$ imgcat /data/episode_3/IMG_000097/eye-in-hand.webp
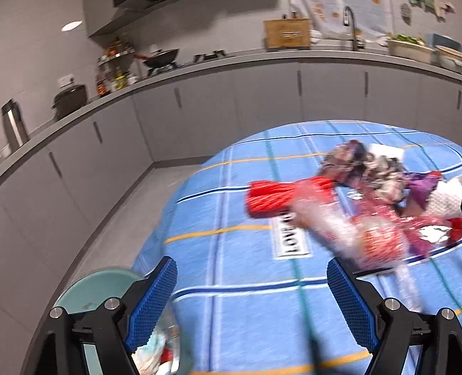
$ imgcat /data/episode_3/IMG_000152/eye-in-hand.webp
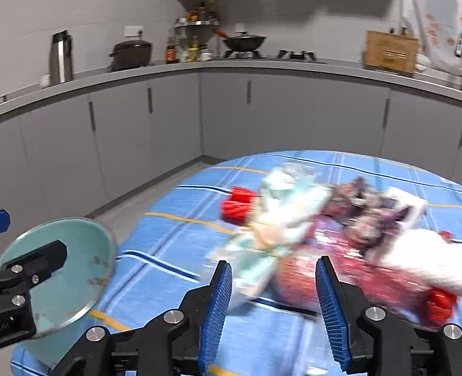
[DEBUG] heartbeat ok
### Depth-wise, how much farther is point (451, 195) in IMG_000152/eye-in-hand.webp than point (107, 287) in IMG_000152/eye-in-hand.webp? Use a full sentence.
The depth gap between point (107, 287) in IMG_000152/eye-in-hand.webp and the farther point (451, 195) in IMG_000152/eye-in-hand.webp is 12.5 centimetres.

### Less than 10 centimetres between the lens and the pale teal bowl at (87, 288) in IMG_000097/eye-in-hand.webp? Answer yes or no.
No

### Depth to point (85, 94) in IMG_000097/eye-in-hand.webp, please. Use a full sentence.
From the lens, point (85, 94) in IMG_000097/eye-in-hand.webp is about 123.1 centimetres away.

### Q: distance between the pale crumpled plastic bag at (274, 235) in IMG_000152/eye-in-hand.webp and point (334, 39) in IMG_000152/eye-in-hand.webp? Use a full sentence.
From the pale crumpled plastic bag at (274, 235) in IMG_000152/eye-in-hand.webp to point (334, 39) in IMG_000152/eye-in-hand.webp it is 192.4 centimetres.

